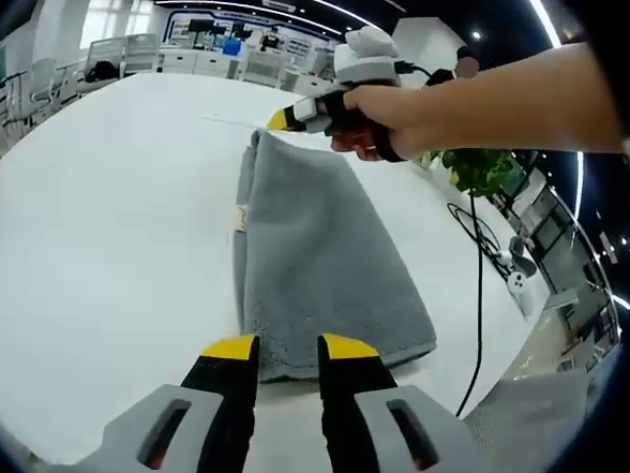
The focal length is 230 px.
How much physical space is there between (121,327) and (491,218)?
128.9 centimetres

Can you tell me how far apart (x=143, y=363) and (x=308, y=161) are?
1.072 feet

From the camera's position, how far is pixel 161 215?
192 millimetres

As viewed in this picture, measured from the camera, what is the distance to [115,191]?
181mm

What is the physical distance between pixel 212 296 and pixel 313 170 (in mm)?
230

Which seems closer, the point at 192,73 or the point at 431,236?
the point at 431,236

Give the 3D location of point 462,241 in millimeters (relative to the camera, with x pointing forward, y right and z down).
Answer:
(464, 356, 14)

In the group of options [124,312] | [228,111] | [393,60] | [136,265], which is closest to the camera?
[124,312]

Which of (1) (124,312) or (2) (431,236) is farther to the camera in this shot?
(2) (431,236)

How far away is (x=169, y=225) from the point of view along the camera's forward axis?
0.619 feet

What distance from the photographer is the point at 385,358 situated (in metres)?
0.156

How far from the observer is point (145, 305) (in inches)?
5.14

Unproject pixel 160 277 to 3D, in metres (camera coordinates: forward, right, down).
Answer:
(0.151, -0.125, 0.034)

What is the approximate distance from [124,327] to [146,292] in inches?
1.39

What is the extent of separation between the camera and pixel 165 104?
388 millimetres

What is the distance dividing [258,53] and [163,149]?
2.595 m

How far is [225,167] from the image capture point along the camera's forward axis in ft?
0.949

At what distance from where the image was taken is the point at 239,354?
8.1 cm

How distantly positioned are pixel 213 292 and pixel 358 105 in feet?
0.727

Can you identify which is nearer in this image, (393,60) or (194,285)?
(194,285)

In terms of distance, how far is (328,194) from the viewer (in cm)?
29.4

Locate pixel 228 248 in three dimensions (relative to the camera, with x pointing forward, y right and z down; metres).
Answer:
(0.202, -0.080, 0.011)

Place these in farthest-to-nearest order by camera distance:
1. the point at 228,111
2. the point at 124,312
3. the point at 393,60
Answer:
1. the point at 228,111
2. the point at 393,60
3. the point at 124,312
